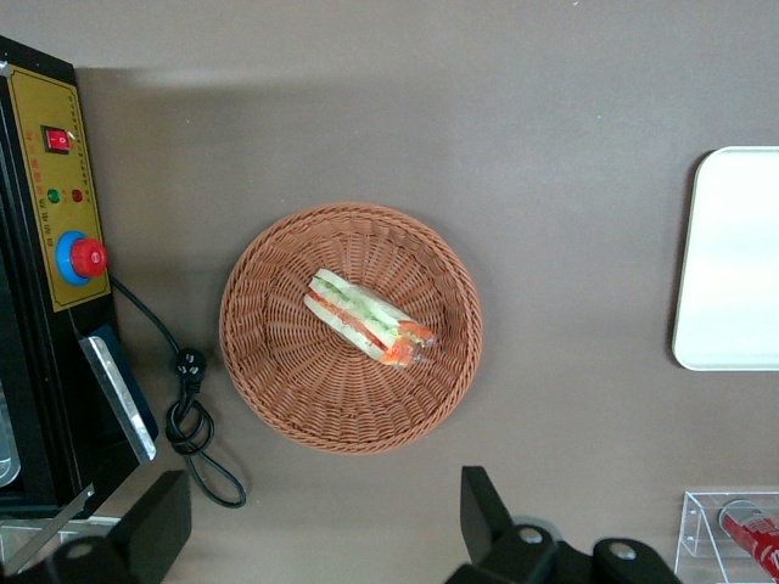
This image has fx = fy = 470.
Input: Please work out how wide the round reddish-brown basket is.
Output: 29.3 centimeters.
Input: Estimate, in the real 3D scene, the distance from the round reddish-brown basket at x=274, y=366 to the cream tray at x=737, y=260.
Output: 56.4 centimeters.
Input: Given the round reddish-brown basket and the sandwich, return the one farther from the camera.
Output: The round reddish-brown basket.
